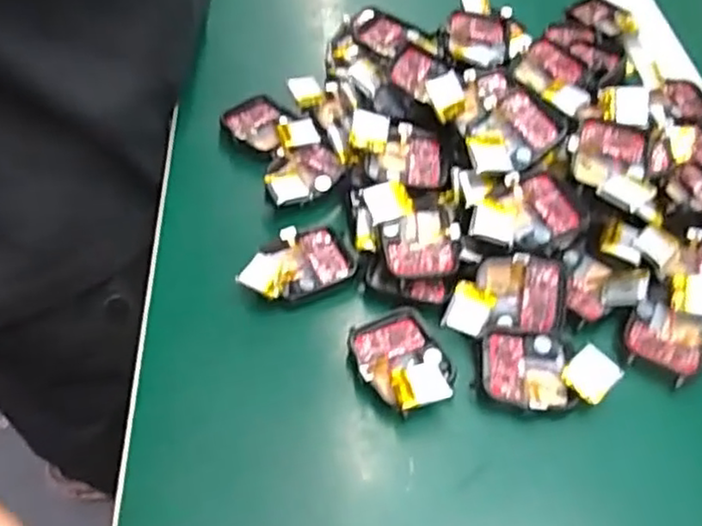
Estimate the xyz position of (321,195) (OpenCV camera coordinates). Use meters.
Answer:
(-0.016, -0.036, 0.361)

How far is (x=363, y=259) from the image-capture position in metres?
0.333

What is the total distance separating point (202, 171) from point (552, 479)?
0.237m

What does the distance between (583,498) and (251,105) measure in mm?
271

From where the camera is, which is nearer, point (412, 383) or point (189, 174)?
point (412, 383)

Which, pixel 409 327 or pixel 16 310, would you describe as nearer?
pixel 409 327

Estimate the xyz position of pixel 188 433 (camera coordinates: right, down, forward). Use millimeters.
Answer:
(-68, 71, 285)

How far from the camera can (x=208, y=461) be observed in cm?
27.7

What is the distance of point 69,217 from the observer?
0.364 metres

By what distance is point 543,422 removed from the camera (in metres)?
0.292

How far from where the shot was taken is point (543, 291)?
12.34 inches

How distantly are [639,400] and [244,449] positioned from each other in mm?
171

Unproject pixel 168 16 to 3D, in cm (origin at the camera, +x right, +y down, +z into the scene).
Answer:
(-9.8, -13.2, 36.6)

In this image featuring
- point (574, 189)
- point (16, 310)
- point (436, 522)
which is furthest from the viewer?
point (16, 310)

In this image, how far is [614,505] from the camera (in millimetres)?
270

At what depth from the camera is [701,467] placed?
28.2 centimetres

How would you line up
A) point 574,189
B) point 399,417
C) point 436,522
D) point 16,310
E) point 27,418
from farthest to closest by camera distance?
1. point 27,418
2. point 16,310
3. point 574,189
4. point 399,417
5. point 436,522

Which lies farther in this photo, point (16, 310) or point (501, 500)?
point (16, 310)

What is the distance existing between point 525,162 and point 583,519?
163 millimetres

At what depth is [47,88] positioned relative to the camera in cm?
33.0

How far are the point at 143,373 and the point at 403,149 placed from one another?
170mm

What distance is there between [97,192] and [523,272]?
22.5 cm

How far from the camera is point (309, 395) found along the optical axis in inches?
11.68
